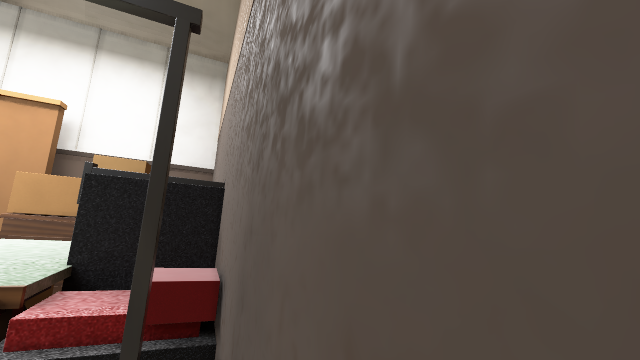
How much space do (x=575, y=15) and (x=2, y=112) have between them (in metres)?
4.025

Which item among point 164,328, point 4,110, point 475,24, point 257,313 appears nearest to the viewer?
point 475,24

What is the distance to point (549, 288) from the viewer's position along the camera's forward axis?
0.082 m

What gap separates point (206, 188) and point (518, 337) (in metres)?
1.371

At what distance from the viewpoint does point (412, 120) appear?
0.487 feet

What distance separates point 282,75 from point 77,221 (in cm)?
117.2

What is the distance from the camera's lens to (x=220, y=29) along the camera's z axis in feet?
10.117

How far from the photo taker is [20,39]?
9.677 ft

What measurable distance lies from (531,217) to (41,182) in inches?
116.60

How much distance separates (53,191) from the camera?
6.986ft

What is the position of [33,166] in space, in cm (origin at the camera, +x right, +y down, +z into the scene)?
(-274.6, -12.9, 267.7)

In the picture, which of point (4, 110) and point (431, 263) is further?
point (4, 110)

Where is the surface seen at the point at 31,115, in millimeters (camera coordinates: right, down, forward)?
(-2797, -625, 2708)

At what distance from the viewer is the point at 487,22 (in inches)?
4.47

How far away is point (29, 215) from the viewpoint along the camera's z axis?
6.692 feet

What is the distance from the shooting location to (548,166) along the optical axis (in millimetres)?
87

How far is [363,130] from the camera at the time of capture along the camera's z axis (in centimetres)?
19.5

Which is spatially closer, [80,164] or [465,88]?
[465,88]

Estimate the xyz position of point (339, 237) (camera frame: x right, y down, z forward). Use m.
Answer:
(0.014, 0.043, 0.207)

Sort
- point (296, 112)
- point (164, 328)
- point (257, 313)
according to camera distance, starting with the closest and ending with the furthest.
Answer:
point (296, 112) → point (257, 313) → point (164, 328)

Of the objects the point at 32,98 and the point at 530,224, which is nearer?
the point at 530,224

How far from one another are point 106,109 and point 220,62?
1456 mm

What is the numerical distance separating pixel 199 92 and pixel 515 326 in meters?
4.041
